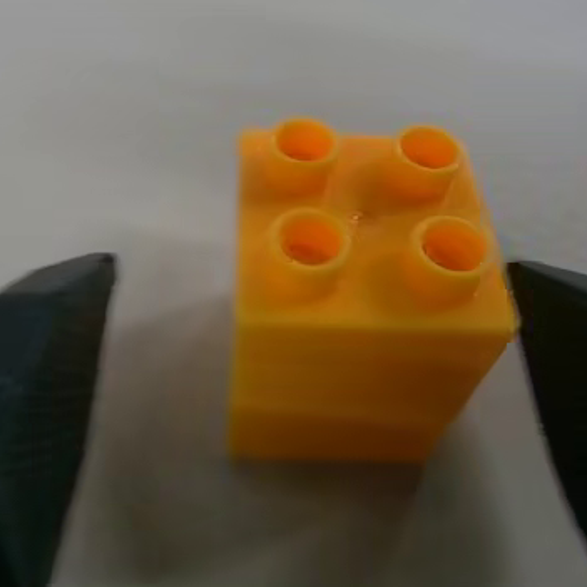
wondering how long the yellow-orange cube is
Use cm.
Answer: Approximately 4.8 cm.
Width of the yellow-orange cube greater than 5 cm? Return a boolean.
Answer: False
